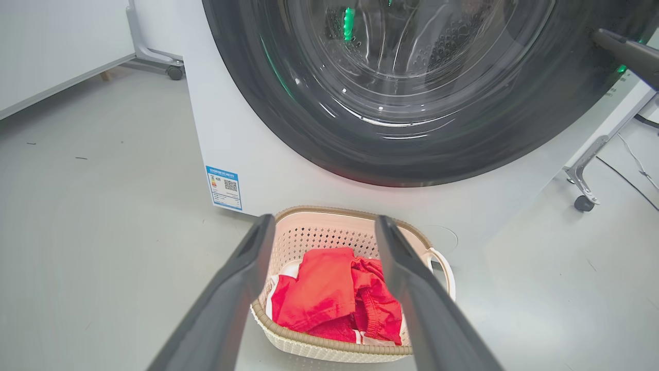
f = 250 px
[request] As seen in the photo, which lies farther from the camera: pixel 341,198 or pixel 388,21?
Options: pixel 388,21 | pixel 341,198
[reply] pixel 341,198
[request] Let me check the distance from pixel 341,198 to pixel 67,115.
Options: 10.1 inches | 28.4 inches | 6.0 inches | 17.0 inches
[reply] 28.4 inches
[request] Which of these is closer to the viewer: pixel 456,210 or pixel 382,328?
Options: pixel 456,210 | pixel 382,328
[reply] pixel 382,328
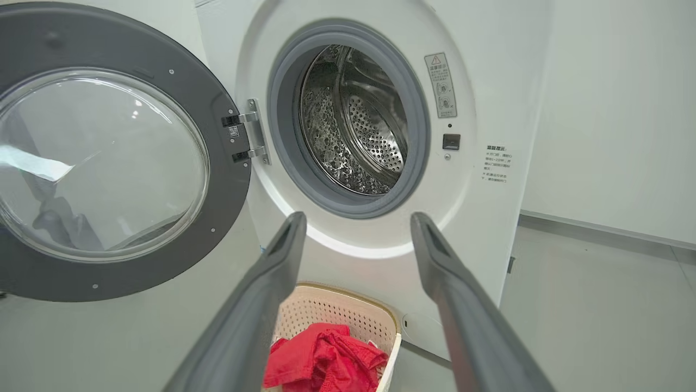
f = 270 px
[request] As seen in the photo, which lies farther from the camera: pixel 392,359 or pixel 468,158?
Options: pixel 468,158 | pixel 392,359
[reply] pixel 392,359
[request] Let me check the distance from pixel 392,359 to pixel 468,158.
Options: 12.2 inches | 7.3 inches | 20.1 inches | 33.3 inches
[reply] 12.2 inches
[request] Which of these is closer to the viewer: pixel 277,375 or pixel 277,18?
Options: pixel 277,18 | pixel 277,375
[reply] pixel 277,18
